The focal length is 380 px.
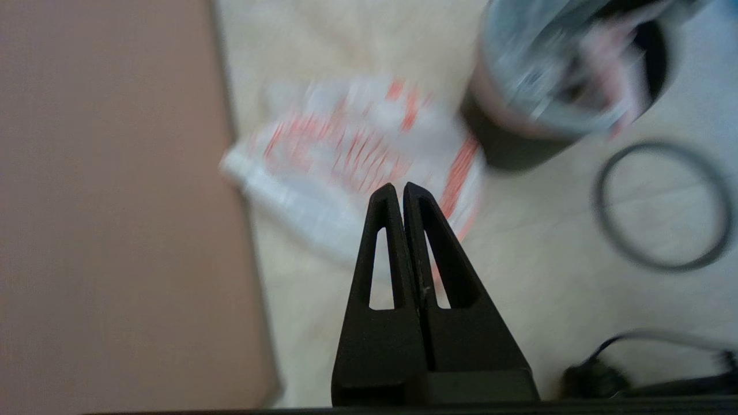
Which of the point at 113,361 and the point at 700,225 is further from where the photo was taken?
the point at 700,225

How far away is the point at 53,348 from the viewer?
269 millimetres

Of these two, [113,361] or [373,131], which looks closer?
[113,361]

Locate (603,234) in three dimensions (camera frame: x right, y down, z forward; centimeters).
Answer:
(45.3, 4.4, 72.5)

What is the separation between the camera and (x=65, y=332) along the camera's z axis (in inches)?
11.01

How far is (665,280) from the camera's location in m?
0.706

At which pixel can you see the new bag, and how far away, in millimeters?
(357, 144), 653 millimeters

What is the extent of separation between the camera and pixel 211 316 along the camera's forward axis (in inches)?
18.68

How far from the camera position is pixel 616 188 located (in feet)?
2.447

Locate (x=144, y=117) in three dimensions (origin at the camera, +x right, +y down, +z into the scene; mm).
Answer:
(-258, -109, 433)

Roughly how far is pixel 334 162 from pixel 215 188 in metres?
0.206

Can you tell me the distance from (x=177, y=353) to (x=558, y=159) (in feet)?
2.417

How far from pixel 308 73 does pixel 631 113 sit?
0.594 meters

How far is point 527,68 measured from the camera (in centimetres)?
50.3

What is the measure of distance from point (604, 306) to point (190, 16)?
907mm

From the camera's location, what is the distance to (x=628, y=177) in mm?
752

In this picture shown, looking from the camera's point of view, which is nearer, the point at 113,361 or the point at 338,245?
the point at 113,361

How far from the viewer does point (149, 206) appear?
1.320 ft
